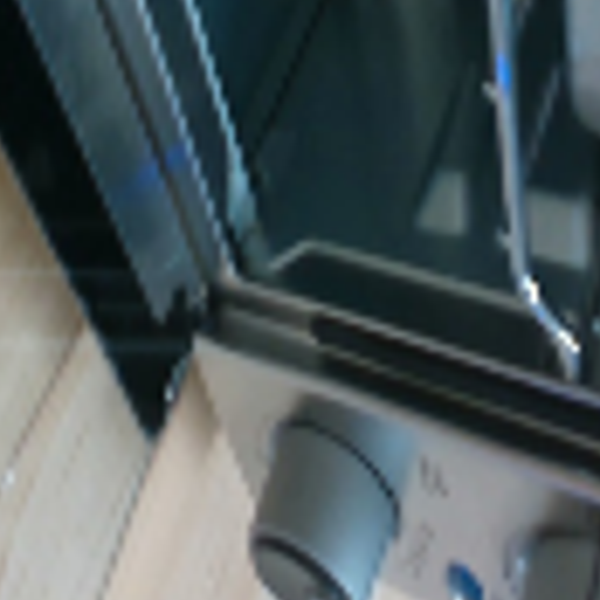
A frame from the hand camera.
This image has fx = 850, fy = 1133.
Looking at the point at (424, 568) and the point at (506, 341), the camera sits closer to the point at (506, 341).
Between the point at (548, 417) and the point at (362, 182), the object deeper in the scene is the point at (362, 182).
Measured from the camera, the oven at (410, 65) is 8.2 inches away.
The distance from the camera to the round knob at (320, 513) is 7.5 inches.
The point at (589, 113) lies at roughly 6.1 inches from the camera.
Measured from the camera, the point at (279, 168) is 7.9 inches away.
